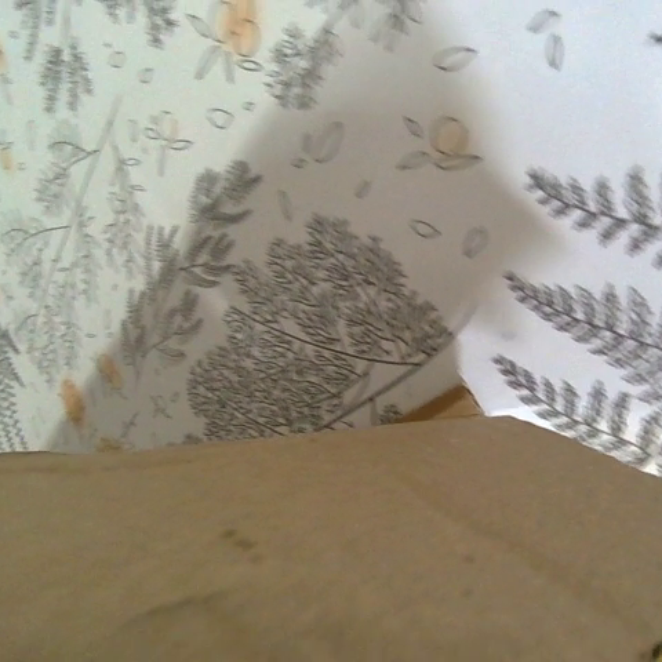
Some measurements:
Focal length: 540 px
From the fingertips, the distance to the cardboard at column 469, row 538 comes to 1.6 cm.
